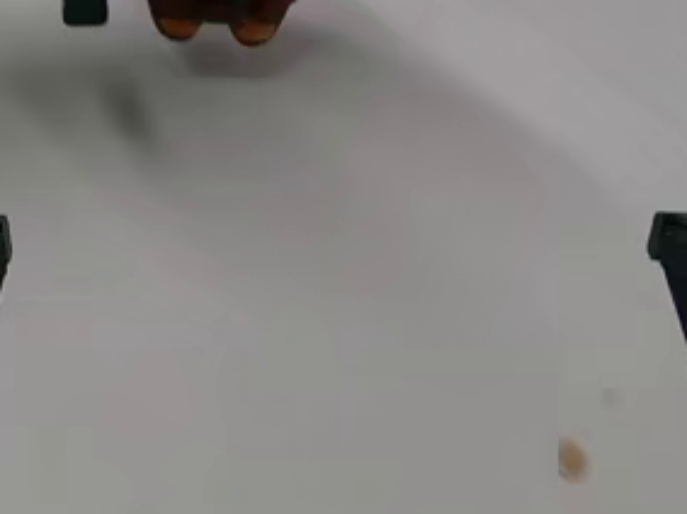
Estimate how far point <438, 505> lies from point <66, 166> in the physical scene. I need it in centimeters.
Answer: Just about 15.3 cm.
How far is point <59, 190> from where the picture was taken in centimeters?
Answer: 28.9 cm.
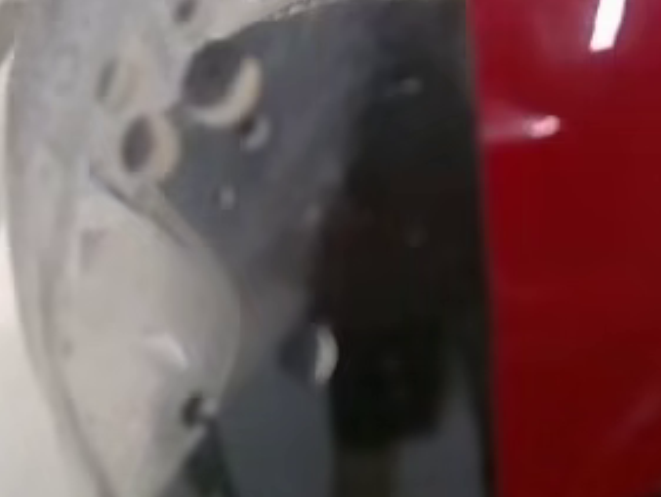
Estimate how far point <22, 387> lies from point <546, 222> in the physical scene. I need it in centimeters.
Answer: Just about 14.0 cm.
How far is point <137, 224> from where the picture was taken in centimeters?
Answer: 12.3 cm.
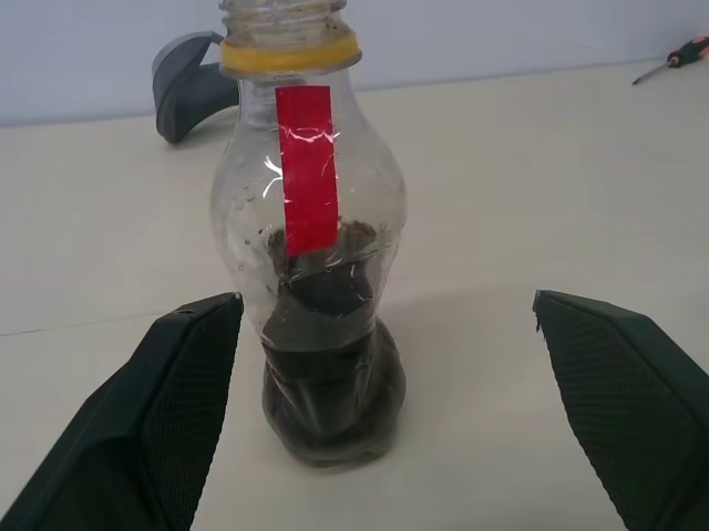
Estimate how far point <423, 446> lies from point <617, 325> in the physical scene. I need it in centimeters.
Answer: Just about 12.4 cm.
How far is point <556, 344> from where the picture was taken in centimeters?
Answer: 9.4 cm.
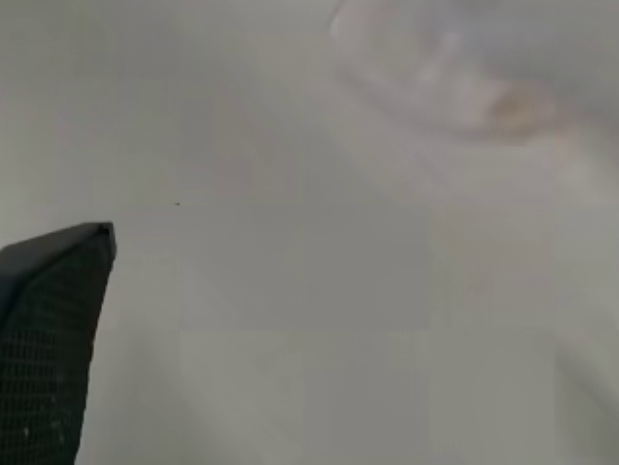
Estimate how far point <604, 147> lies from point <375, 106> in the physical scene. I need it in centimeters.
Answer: Just about 5.7 cm.
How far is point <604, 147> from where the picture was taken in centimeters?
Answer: 18.9 cm.
